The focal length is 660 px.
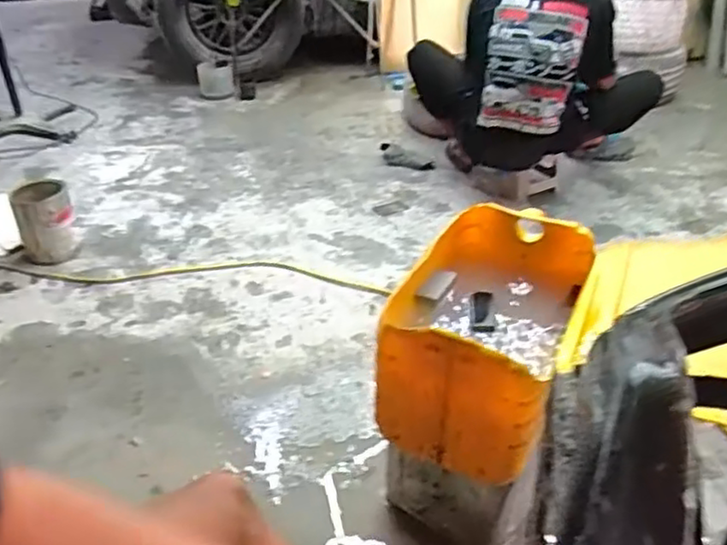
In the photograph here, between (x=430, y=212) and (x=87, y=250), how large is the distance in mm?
1127

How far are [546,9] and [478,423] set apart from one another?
153.7cm

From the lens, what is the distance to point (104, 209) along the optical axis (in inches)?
93.49

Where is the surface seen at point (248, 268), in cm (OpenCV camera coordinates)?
(-34.5, -1.2, 198.9)

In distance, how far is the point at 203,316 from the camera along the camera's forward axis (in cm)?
180.4

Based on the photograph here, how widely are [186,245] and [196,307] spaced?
36.3cm

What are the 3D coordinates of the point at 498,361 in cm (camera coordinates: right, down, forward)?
(16.7, 11.0, 82.1)

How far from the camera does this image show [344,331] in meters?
1.739

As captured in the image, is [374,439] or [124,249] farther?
[124,249]

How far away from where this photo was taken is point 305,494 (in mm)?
1308

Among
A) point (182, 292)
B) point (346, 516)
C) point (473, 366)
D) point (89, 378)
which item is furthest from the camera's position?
point (182, 292)

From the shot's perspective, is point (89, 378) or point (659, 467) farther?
point (89, 378)

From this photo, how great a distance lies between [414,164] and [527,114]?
2.079 feet

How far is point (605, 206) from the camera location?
2365mm

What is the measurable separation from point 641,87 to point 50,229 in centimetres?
196.6

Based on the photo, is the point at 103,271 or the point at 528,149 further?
the point at 528,149

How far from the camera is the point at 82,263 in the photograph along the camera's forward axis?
205.7cm

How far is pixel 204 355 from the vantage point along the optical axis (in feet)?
5.436

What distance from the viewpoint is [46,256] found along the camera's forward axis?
6.724 feet

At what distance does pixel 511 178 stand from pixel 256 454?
1447 millimetres

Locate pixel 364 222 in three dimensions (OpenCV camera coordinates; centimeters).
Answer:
(0.4, -17.0, 225.7)

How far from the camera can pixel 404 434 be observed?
96.4 centimetres

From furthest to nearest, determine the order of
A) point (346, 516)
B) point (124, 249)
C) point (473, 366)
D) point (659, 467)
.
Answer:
point (124, 249), point (346, 516), point (473, 366), point (659, 467)
